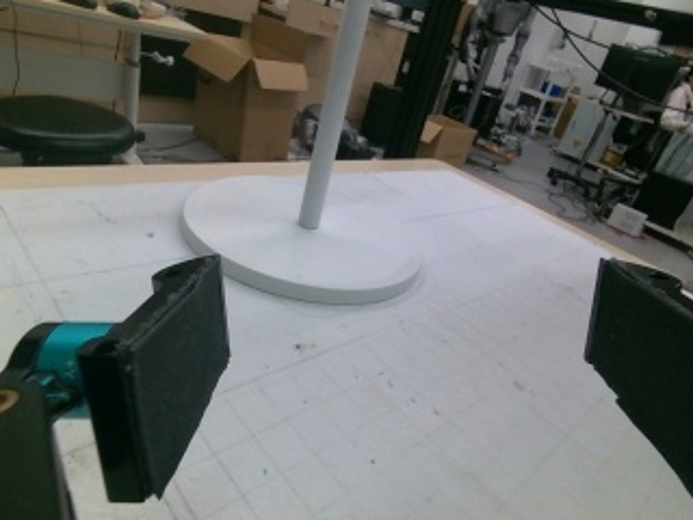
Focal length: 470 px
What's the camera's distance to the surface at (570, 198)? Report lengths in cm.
341.7 centimetres.

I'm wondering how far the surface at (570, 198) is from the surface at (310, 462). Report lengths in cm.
365.4 centimetres.

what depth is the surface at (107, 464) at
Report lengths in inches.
2.6 inches.

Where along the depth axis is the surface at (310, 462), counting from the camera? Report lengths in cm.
21.8 centimetres.

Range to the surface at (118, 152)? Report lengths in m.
1.139 metres.

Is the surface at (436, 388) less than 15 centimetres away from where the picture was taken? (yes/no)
No.

